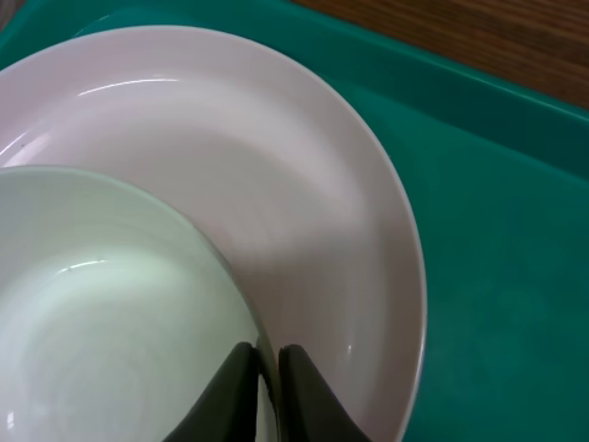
real distance the round white plate at pixel x=302, y=209 to the spot at x=144, y=335	6.5 centimetres
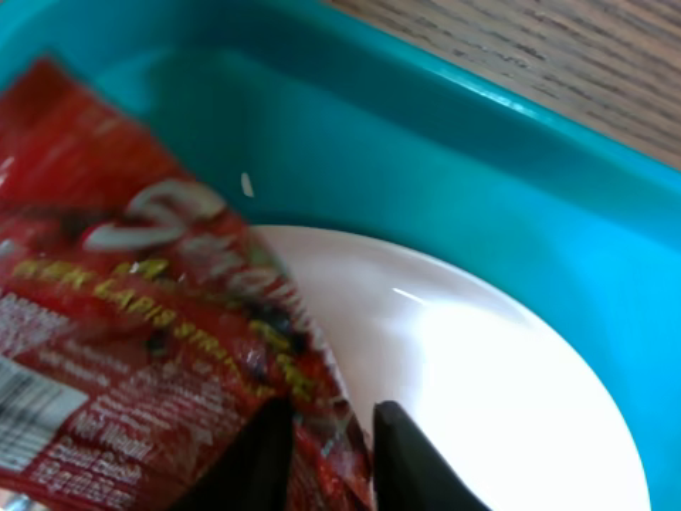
real distance the wrapper at pixel x=92, y=312 to the teal tray at pixel x=545, y=171	10.3 centimetres
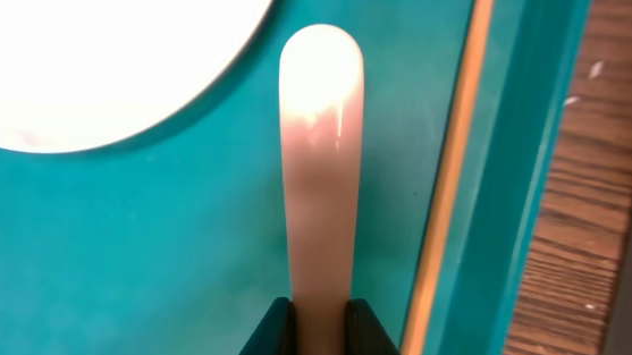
real distance the spot at x=411, y=5 to the thin wooden chopstick at pixel x=448, y=176	6.7 centimetres
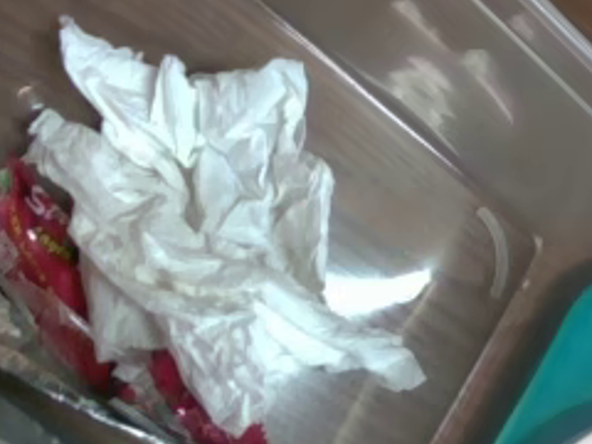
real distance the spot at x=580, y=57 to the spot at x=267, y=267	11.7 centimetres
